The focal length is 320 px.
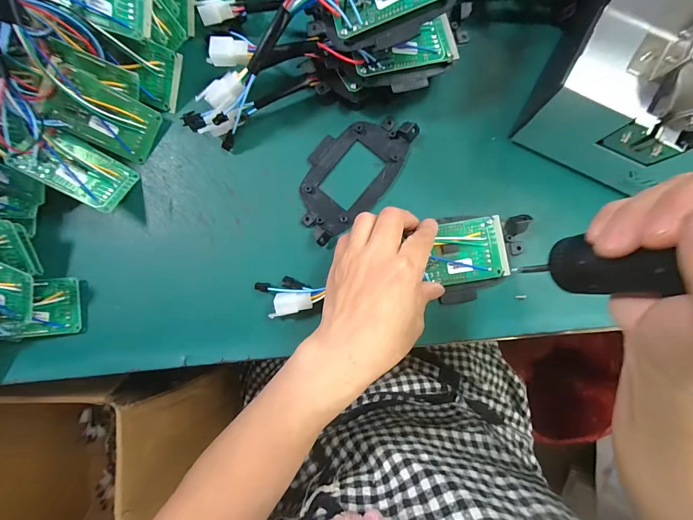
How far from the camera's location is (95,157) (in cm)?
27.4

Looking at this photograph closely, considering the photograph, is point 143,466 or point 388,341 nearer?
point 388,341

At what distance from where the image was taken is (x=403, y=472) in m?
0.244

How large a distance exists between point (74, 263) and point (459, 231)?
340 millimetres

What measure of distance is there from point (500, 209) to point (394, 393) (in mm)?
235

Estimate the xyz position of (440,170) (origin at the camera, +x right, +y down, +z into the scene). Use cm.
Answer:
(8.1, -7.7, 27.9)

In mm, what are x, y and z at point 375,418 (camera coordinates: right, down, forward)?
(29, 161, 328)

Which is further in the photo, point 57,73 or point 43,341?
point 43,341

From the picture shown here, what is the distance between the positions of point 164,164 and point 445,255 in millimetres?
260

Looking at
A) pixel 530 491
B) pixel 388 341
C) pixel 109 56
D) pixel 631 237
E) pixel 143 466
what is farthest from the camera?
pixel 143 466

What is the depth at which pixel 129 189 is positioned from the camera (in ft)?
0.926

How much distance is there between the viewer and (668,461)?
17.6 centimetres

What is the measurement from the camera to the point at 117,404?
1.246ft

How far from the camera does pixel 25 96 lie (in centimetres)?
24.7

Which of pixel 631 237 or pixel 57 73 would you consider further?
pixel 57 73

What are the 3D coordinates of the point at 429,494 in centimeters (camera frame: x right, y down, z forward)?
(5.7, 16.2, 22.4)

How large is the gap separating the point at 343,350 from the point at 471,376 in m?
0.286

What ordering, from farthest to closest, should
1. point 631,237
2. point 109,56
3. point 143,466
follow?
point 143,466 > point 109,56 > point 631,237

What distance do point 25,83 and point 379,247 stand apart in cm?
29.9

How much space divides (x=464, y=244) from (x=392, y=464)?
183mm

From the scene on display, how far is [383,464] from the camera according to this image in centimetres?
25.8

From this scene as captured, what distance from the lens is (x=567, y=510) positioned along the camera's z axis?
23.0 centimetres

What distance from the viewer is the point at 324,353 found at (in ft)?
0.672
